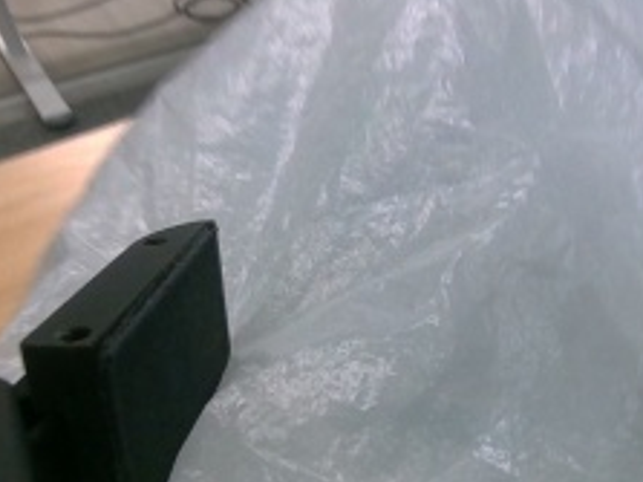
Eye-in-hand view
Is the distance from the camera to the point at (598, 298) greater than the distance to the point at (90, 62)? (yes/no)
No

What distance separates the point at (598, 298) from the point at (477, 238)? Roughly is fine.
About 31mm.

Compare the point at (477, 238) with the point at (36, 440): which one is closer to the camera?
It's the point at (36, 440).

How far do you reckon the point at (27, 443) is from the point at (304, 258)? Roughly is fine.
Straight line: 84mm.

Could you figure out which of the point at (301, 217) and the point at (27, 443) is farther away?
Probably the point at (301, 217).

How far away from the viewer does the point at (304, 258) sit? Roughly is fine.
Its depth is about 146mm.

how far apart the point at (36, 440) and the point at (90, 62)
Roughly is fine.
About 1995mm, straight-line.

